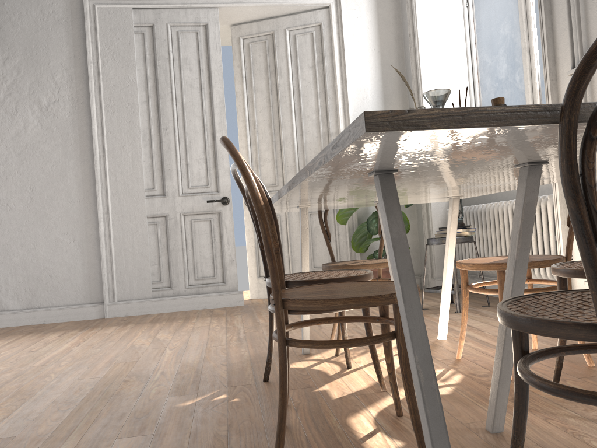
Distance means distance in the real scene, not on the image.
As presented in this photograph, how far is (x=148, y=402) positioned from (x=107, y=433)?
1.01ft

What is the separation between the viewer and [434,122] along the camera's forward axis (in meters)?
0.72

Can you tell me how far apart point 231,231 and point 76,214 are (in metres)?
1.40

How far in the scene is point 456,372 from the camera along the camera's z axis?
215 cm

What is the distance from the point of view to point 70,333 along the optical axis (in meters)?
3.93

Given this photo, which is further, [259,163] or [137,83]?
[259,163]

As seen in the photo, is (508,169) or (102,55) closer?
(508,169)

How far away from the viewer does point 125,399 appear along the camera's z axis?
2.11 meters

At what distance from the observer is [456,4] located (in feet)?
15.8

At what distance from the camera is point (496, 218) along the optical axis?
12.4 ft

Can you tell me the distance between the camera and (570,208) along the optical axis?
749 millimetres

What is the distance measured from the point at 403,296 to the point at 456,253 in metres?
3.59

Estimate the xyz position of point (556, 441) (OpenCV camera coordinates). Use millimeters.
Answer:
(710, 586, 1423)

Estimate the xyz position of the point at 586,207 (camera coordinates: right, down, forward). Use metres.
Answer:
(0.42, -0.03, 0.75)

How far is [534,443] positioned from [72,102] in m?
4.56

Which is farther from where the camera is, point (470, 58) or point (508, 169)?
point (470, 58)

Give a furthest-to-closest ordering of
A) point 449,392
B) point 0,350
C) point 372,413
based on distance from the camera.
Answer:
point 0,350
point 449,392
point 372,413

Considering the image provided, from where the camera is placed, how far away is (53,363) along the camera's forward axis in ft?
9.50

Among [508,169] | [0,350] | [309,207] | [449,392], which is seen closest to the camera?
[508,169]

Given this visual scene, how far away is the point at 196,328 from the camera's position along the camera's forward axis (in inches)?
147

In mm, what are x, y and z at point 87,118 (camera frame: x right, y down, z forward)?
(-1913, -993, 4680)

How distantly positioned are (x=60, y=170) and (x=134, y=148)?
0.67 m

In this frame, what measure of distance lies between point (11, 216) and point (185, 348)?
100 inches
